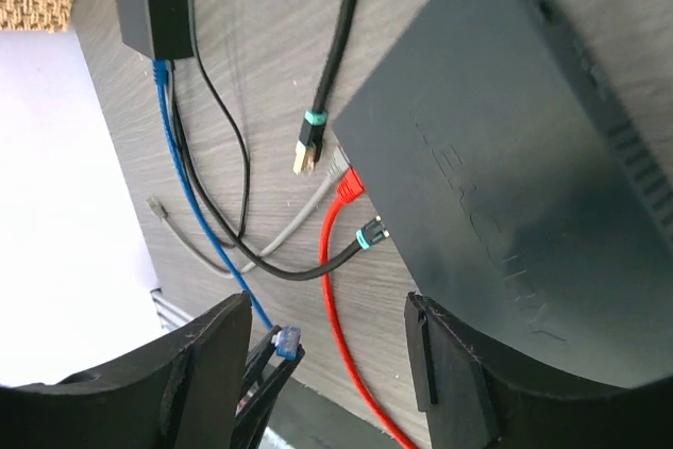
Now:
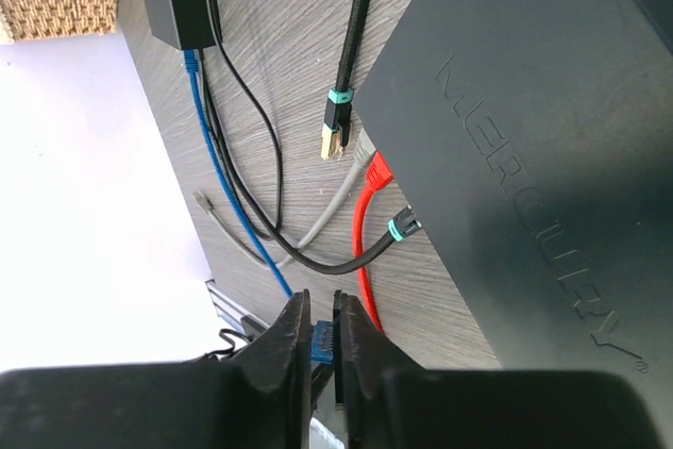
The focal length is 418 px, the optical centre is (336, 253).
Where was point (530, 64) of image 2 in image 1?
[486, 107]
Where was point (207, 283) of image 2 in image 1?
[152, 292]
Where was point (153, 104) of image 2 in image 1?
[107, 108]
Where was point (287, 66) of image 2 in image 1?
[263, 85]
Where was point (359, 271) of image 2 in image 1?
[323, 278]
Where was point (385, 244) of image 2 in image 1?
[351, 252]
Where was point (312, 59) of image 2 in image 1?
[288, 81]
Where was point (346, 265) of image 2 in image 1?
[309, 272]
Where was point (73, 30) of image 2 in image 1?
[21, 24]
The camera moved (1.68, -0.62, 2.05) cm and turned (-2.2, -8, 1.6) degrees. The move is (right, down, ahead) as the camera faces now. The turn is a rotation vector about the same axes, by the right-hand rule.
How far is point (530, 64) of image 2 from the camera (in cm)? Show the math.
Match in image 1: (486, 107)
Lens distortion: small
Without the rotation = (486, 107) rotated by (2.2, 8, -1.6) degrees = (554, 73)
Parallax in x = 554 - 530 = 24 px
Pixels from centre = 554 - 336 = 218 px
Depth = (focal length × move right - pixels from centre × move ahead) / parallax = (418 × 1.68 - 218 × 2.05) / 24 = (702.24 - 446.9) / 24 = 255.34 / 24 = 10.6 cm
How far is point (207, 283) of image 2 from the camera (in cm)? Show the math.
Match in image 1: (152, 292)
Lens distortion: small
Without the rotation = (152, 292) rotated by (2.2, 8, -1.6) degrees = (219, 278)
Parallax in x = 219 - 207 = 12 px
Pixels from centre = 219 - 336 = -117 px
Depth = (focal length × move right - pixels from centre × move ahead) / parallax = (418 × 1.68 - (-117) × 2.05) / 12 = (702.24 - (-239.85)) / 12 = 942.09 / 12 = 78.5 cm
